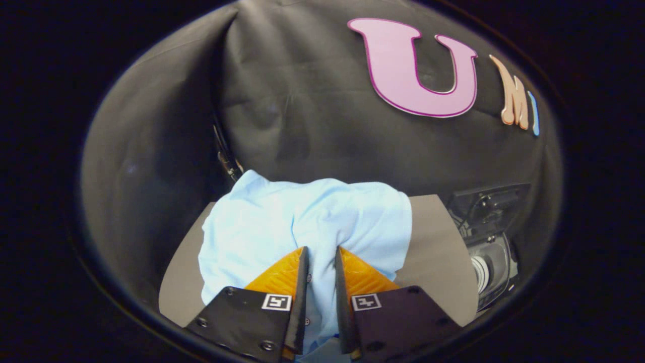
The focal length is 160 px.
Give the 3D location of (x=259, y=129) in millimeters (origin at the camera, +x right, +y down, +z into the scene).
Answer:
(-146, -148, 322)

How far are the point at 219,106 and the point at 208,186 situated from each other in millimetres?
198

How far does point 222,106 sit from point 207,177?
178 millimetres

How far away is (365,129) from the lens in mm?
346

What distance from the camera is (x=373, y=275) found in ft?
0.291

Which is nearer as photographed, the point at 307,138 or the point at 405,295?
the point at 405,295

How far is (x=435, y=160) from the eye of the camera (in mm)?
368

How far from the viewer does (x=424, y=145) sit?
13.62 inches

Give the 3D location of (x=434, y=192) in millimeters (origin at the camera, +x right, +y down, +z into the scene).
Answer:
(345, 15, 445)

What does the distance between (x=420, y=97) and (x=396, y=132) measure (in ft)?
0.388

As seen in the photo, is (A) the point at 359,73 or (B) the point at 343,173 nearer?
(A) the point at 359,73

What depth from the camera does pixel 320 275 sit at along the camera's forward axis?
10.9cm

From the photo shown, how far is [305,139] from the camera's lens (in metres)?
0.368

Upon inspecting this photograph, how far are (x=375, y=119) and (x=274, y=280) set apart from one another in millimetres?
368

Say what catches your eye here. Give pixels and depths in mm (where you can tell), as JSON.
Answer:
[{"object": "light blue shirt", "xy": [282, 227]}, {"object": "small dark washing machine", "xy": [491, 242]}, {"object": "grey table", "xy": [436, 242], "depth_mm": 145}]

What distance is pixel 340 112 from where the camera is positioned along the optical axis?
1.059ft

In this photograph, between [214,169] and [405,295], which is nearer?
[405,295]

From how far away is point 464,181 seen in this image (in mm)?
394
